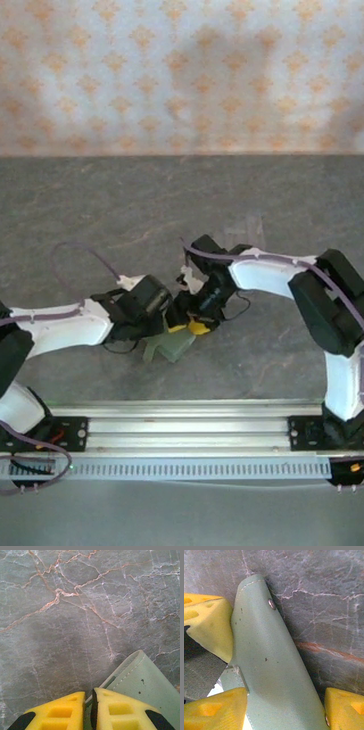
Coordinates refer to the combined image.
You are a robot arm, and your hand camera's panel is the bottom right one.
Operator: Gripper-frame vertical error to the card holder at [272, 662] in cm? Round it. Answer in JSON. Positive means down.
Robot: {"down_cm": -3}
Operator: How much space is there between your fingertips and the metal snap at [271, 603] in cm? Round it. Answer in JSON.
Robot: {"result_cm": 6}
